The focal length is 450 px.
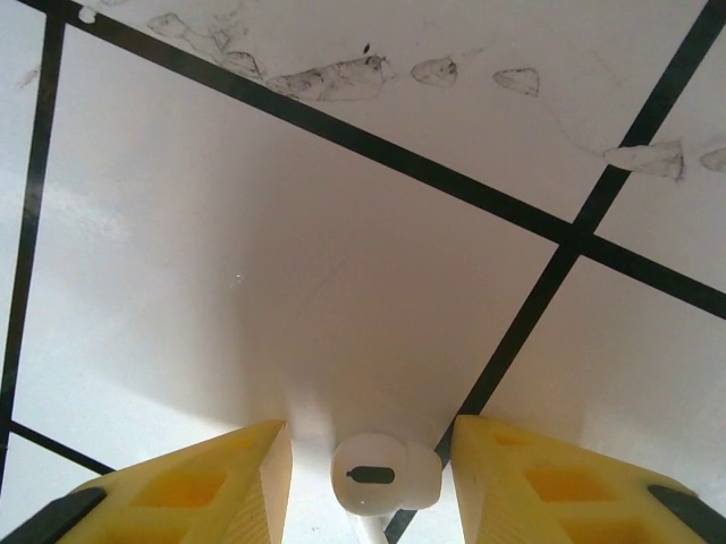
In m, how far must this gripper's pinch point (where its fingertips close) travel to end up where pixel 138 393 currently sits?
0.06

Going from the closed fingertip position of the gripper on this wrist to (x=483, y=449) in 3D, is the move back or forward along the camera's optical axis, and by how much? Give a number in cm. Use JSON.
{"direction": "back", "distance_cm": 1.9}

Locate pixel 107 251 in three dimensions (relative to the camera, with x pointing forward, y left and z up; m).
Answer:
(0.093, 0.053, 0.005)

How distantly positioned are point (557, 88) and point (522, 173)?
1.4 centimetres

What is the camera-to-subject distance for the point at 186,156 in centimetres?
8.3

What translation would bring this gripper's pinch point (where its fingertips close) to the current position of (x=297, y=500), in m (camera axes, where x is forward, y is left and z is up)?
(0.012, 0.017, -0.018)

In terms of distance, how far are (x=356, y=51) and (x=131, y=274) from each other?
63 millimetres

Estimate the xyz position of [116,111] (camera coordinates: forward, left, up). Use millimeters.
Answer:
(83, 46, 31)

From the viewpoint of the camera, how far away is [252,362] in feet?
0.31

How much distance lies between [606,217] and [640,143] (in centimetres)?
1.2

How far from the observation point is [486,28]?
69 mm

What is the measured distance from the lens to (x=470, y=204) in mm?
77

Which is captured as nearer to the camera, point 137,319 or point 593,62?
point 593,62

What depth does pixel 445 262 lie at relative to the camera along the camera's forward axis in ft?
0.27

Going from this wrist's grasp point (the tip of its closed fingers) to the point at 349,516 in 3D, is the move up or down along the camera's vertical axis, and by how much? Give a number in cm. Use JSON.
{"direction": "down", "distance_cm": 2.0}

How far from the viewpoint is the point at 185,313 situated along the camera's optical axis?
9.4cm

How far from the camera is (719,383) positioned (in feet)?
0.26

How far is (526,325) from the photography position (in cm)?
8.2

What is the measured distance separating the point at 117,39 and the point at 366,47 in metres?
0.04

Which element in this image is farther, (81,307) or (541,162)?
(81,307)

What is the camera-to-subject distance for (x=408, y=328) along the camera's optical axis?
8.6 centimetres

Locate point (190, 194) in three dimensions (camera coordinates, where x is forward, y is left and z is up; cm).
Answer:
(8.6, 3.3, 1.6)

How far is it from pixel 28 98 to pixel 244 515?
86mm

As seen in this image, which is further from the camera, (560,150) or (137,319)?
(137,319)
